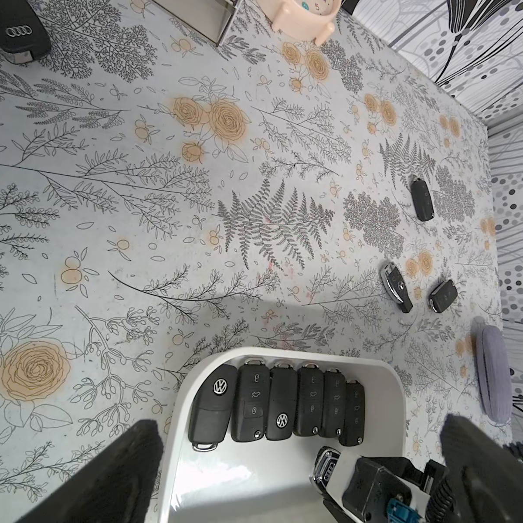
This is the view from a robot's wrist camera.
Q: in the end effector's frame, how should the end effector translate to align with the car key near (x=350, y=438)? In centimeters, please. 6.3 to the right / 23.2 down
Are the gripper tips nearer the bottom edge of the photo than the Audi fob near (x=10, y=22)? yes
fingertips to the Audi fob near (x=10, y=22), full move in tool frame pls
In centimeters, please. 20.2 to the left / 13.7 up / 19.6 forward
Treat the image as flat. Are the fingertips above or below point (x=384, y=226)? below
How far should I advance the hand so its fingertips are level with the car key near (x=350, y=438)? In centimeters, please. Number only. 15.3
